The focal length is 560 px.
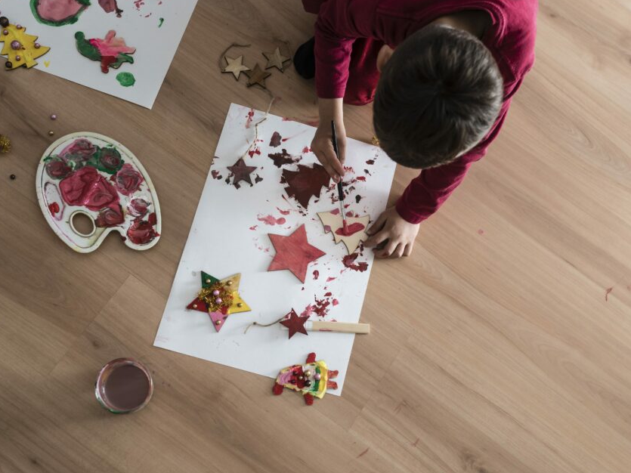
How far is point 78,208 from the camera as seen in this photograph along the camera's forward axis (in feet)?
2.95

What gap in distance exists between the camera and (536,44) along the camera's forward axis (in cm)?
103

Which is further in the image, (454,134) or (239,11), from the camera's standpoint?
(239,11)

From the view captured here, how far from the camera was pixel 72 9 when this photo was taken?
96 cm

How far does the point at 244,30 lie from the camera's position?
978mm

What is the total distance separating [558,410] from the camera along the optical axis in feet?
2.96

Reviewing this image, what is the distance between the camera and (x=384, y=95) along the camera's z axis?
0.56 m

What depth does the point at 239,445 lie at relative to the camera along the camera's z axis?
0.86 metres

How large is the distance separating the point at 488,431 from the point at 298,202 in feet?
1.57

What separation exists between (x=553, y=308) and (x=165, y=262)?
2.11 feet

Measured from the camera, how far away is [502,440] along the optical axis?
89 centimetres

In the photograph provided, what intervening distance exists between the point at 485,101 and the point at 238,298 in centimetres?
51

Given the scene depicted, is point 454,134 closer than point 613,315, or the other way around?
point 454,134

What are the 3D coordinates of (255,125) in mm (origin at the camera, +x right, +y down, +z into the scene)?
(-101, -186, 942)

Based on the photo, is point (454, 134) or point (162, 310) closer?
point (454, 134)

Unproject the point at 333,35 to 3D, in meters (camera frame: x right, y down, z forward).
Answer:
(0.03, -0.29, 0.79)

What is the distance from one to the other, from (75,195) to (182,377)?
0.34 metres

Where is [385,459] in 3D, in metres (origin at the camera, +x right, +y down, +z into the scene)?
(0.11, 0.35, 0.87)

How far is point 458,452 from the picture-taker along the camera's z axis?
0.88 metres

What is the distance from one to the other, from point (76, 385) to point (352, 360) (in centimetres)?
43

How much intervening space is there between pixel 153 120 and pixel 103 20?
199 millimetres
